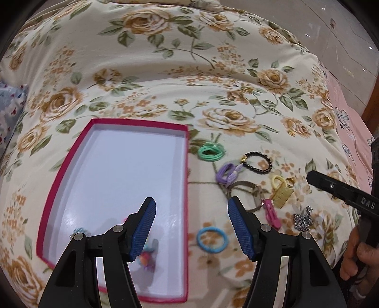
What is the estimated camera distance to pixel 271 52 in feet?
1.496

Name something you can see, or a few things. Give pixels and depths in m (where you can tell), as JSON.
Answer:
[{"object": "purple hair tie", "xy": [227, 173]}, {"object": "gold comb clip", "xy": [283, 195], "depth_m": 0.210}, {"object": "green hair tie", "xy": [210, 153]}, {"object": "colourful bead bracelet", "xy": [148, 257]}, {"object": "floral bedspread", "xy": [165, 78], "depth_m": 0.441}, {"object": "red-rimmed tray", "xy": [187, 189]}]

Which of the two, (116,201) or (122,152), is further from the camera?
(122,152)

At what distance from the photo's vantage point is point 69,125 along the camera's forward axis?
0.287 meters

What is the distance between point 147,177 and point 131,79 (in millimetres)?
374

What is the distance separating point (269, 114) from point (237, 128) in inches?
7.11

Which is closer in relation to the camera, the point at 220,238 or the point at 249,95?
the point at 220,238

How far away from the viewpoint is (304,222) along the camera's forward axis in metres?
0.190

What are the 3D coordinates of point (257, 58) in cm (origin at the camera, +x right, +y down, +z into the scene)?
(28.5, -45.0, 46.8)

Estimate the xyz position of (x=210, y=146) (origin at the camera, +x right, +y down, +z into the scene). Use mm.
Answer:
(36, -29, 276)

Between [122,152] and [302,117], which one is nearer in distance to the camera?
[122,152]

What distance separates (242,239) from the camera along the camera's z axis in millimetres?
78

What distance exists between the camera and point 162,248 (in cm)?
16.1

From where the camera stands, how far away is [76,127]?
0.286 metres

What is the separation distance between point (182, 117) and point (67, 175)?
27.9 cm

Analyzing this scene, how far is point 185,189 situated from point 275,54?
0.728 meters

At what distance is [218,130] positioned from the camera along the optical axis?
0.322 metres

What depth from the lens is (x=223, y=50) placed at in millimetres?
428
